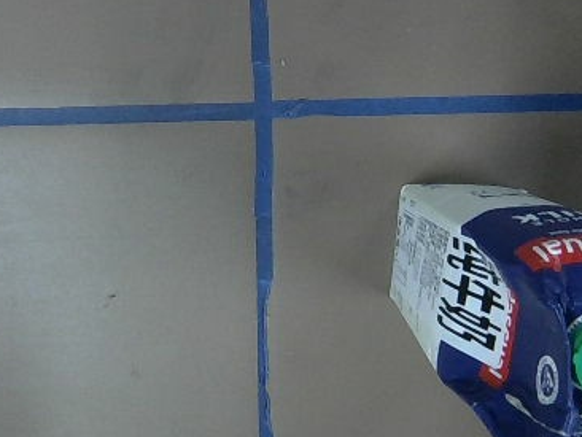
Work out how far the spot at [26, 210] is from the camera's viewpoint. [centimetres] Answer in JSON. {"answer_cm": 43.0}
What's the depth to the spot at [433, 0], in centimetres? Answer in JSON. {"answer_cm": 41.6}
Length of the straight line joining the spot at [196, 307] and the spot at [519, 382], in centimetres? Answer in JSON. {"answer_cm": 21.5}
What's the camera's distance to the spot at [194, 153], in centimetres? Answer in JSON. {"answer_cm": 42.8}
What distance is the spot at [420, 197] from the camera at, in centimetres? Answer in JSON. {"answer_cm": 40.7}
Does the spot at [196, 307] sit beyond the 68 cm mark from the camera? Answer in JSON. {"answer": false}
